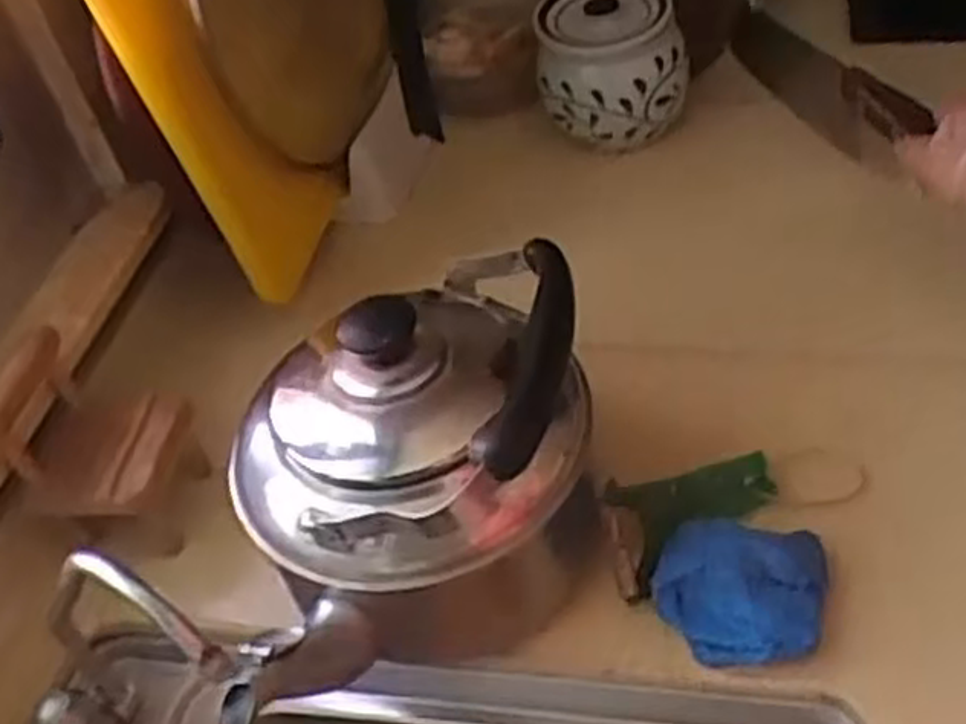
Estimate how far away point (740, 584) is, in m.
0.52
